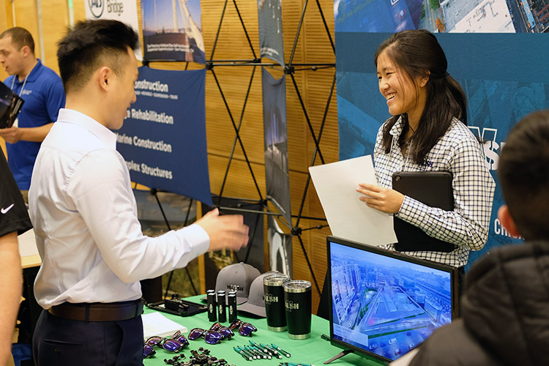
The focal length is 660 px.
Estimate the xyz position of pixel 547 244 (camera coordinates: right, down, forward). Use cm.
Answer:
(34, 8, 81)

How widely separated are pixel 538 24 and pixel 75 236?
2.07 metres

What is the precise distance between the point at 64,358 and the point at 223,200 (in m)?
3.48

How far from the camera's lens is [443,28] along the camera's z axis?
10.5 ft

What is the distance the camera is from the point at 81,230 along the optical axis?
1.82 meters

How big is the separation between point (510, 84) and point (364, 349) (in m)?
1.53

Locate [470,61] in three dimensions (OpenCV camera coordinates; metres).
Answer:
(0.92, -0.57, 3.09)

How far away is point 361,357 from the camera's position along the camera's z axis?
2117 mm

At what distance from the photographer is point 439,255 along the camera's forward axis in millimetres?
2504

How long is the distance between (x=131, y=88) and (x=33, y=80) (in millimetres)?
3706

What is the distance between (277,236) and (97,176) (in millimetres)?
2816

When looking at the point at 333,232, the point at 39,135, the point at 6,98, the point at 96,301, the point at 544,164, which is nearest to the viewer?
the point at 544,164

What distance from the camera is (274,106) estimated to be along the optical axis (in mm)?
4082

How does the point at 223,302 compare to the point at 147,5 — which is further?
the point at 147,5

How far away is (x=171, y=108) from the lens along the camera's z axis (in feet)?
17.0

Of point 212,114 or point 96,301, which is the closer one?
point 96,301

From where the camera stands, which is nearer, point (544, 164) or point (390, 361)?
point (544, 164)

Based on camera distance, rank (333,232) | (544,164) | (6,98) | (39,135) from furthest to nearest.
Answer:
(39,135)
(6,98)
(333,232)
(544,164)

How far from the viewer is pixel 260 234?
16.5ft

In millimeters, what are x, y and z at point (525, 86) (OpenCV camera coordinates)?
(1092, -421, 2854)

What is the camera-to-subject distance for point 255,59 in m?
4.68

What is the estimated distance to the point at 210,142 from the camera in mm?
5703

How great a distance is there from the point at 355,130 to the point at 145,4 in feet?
8.42
